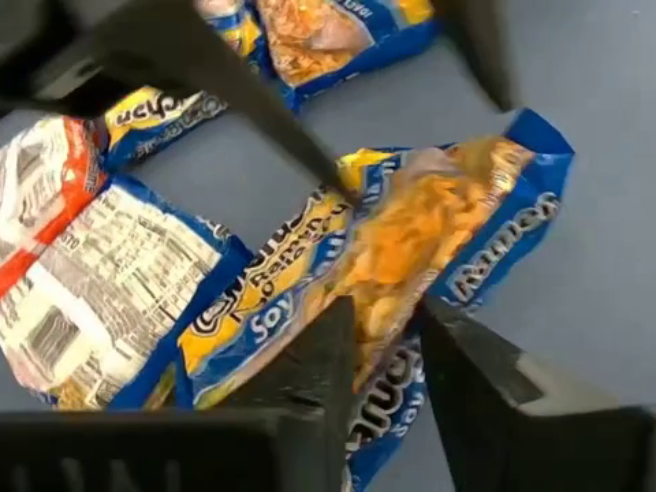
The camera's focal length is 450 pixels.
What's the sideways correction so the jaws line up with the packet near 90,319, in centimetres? Looks like 12.6 centimetres left.
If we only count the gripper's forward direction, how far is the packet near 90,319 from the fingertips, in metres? I'd say 0.075 metres.
